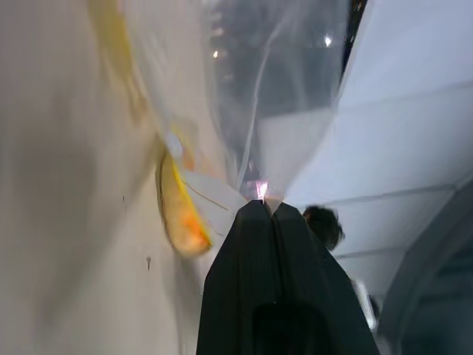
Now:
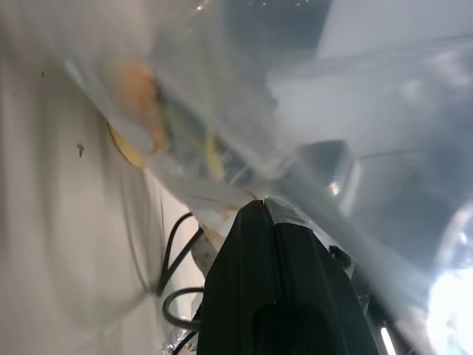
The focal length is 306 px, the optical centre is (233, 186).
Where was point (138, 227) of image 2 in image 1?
[187, 317]
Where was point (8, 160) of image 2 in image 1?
[100, 305]
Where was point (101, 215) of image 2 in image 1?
[161, 321]
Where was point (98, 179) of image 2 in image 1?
[159, 284]
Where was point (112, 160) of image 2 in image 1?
[167, 260]
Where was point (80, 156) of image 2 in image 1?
[148, 267]
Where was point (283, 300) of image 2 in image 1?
on the gripper
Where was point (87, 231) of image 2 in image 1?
[152, 343]
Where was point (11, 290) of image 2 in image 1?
out of view
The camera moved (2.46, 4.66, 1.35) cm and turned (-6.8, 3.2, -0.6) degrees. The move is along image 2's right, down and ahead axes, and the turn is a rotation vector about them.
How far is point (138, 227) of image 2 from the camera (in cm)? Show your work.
Match in image 1: (187, 317)
Lens distortion: small
Corrected for the turn = (187, 317) rotated by (6.8, -3.2, 0.6) degrees = (171, 276)
Disparity in y = 276 - 227 = 49 px
Pixels from centre = 276 - 186 = 90 px
Depth = (focal length * move down - pixels from centre * move ahead) / disparity = (306 * 4.66 - 90 * 1.35) / 49 = (1425.96 - 121.5) / 49 = 1304.46 / 49 = 26.6 cm
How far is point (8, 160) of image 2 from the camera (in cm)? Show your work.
Match in image 1: (100, 305)
Lens distortion: small
Corrected for the turn = (100, 305) rotated by (6.8, -3.2, 0.6) degrees = (84, 266)
Disparity in y = 266 - 160 = 106 px
Pixels from centre = 266 - 186 = 80 px
Depth = (focal length * move down - pixels from centre * move ahead) / disparity = (306 * 4.66 - 80 * 1.35) / 106 = (1425.96 - 108) / 106 = 1317.96 / 106 = 12.4 cm
